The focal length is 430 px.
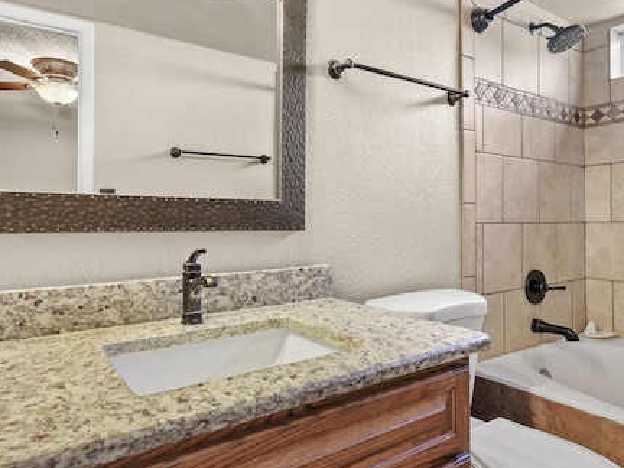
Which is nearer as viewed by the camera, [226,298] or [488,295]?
[226,298]

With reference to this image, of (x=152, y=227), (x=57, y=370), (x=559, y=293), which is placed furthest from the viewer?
(x=559, y=293)

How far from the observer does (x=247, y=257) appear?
1.24 m

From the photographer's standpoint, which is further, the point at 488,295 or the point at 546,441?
the point at 488,295

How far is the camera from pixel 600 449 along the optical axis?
58.1 inches

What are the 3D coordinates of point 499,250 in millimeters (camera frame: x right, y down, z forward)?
(833, 71, 1962)

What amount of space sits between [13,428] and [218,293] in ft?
2.09

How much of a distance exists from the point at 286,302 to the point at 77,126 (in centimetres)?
72

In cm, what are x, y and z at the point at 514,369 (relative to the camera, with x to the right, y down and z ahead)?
(85, 56, 186)

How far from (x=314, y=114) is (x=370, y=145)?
255 millimetres

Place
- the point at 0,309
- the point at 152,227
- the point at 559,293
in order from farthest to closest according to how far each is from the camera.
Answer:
the point at 559,293, the point at 152,227, the point at 0,309

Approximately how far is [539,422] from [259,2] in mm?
1734

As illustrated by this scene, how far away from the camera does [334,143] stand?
4.59 ft

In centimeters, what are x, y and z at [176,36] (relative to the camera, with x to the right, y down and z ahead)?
(-37, -53, 111)

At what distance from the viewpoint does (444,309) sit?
53.3 inches

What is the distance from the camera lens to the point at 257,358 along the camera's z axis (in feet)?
3.49

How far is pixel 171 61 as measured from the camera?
1098 millimetres

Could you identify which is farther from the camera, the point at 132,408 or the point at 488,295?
the point at 488,295

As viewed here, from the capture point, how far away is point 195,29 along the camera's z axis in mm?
1144

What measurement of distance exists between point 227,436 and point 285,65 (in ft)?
3.39

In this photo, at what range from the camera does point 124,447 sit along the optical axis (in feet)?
1.66

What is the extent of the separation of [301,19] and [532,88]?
1425mm

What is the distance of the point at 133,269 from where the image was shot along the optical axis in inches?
41.7
